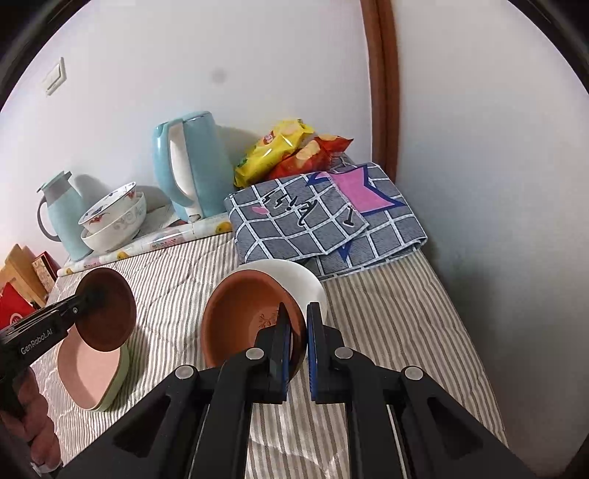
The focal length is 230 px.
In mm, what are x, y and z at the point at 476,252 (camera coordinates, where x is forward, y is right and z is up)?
(307, 309, -2)

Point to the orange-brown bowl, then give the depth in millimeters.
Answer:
[246,316], 132 millimeters

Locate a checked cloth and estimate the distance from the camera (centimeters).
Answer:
(324, 217), 32.9 centimeters

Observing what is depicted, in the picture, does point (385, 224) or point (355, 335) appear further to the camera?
point (385, 224)

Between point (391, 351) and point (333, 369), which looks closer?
point (333, 369)

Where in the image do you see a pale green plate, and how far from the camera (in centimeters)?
[122,372], 19.3 centimeters

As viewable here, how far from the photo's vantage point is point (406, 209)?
0.30m

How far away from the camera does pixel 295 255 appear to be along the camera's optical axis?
27.7 centimetres

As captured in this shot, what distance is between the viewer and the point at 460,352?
0.20 meters

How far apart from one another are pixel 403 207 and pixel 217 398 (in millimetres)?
328

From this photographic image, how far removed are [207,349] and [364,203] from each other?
28.9 cm

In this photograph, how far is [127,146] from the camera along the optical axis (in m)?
0.40

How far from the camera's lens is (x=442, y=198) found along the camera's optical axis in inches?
14.79

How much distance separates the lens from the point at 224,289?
0.415 feet

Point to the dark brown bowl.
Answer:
(107, 309)

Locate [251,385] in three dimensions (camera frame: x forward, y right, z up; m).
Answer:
(0.066, -0.016, -0.045)

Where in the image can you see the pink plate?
(88,372)

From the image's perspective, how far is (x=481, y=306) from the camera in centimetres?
30.2

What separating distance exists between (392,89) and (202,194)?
465 mm

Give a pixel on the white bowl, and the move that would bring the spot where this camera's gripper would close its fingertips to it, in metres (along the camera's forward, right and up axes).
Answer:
(294, 279), offset (0.115, -0.006, 0.006)

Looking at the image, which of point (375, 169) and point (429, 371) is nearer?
point (429, 371)

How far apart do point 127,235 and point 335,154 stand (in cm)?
45.9

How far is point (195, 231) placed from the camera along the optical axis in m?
0.37
